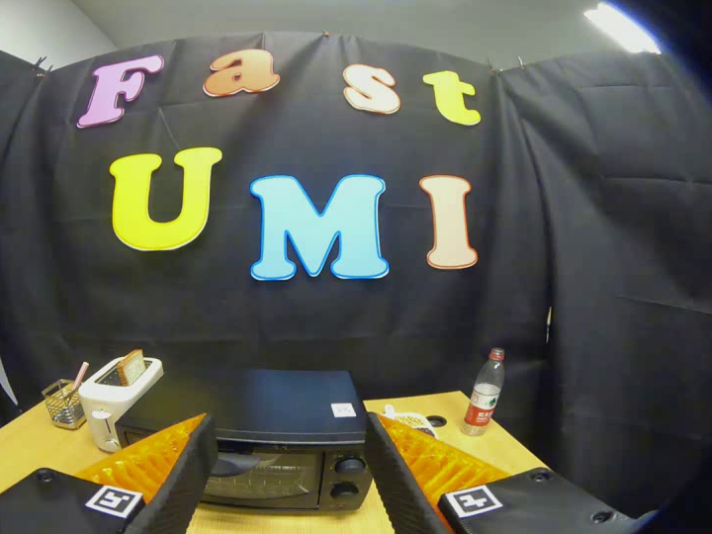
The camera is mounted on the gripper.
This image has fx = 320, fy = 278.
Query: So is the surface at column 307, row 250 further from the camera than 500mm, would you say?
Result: yes
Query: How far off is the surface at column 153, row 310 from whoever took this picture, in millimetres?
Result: 729mm
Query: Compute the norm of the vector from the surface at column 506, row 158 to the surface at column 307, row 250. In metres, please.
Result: 0.763m
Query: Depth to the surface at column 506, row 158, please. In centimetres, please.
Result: 96.5cm
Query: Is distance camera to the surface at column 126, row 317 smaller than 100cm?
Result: yes
